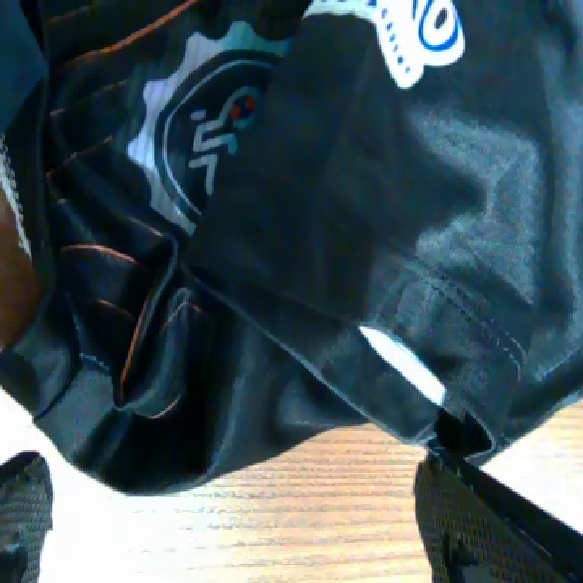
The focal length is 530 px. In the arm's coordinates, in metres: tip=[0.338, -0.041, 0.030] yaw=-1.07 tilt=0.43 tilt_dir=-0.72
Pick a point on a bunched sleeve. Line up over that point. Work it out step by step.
Bunched sleeve: pixel (119, 381)
Where the gripper would land: (193, 423)
Offset right in the image ≈ -0.014 m
Offset up in the image ≈ 0.011 m
Image right, in the arm's axes = (cos(yaw), sin(yaw)) = (cos(-1.07), sin(-1.07)) = (0.480, -0.877)
Image up, in the arm's axes = (-sin(yaw), cos(yaw)) = (0.877, 0.480)
Move = offset right · image right + offset up · image up = -0.014 · (0.480, -0.877) + 0.011 · (0.877, 0.480) = (0.003, 0.018) m
New position = tip + move = (0.338, -0.041) + (0.003, 0.018) = (0.341, -0.023) m
Distance to move = √(0.003² + 0.018²) = 0.018 m
Lined up already (within 0.02 m)? 0.018 < 0.02, so yes
